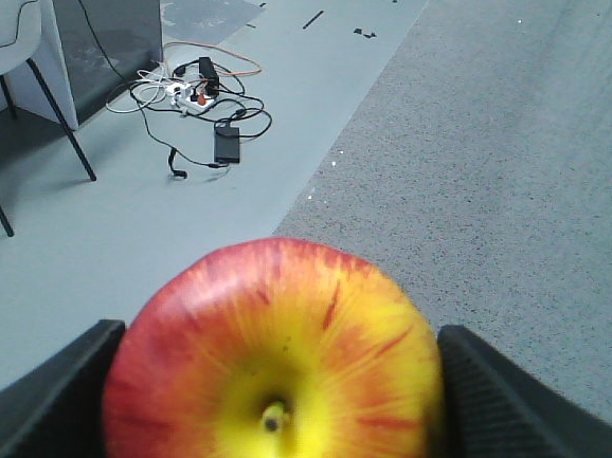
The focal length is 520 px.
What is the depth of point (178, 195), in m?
1.92
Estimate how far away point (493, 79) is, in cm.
100.7
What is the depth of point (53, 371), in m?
0.10
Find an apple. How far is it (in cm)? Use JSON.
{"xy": [275, 376], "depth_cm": 10.0}
